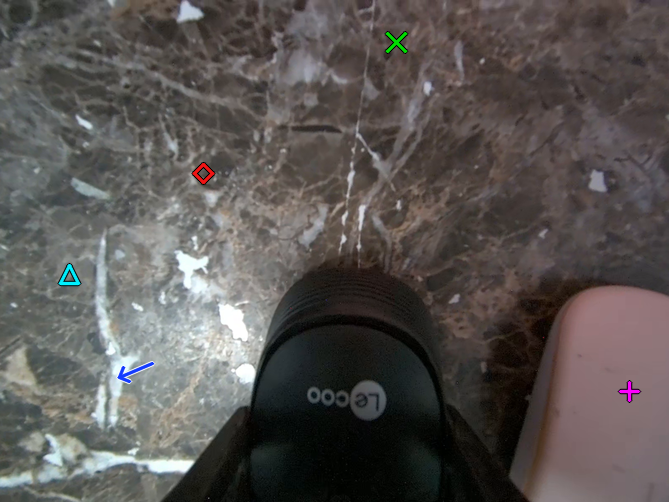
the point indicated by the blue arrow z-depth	11.0 cm
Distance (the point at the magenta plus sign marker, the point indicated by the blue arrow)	18.0 cm
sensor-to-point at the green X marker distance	9.5 cm
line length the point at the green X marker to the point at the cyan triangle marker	14.0 cm
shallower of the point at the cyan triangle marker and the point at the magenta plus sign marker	the point at the magenta plus sign marker
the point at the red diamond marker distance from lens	10.1 cm
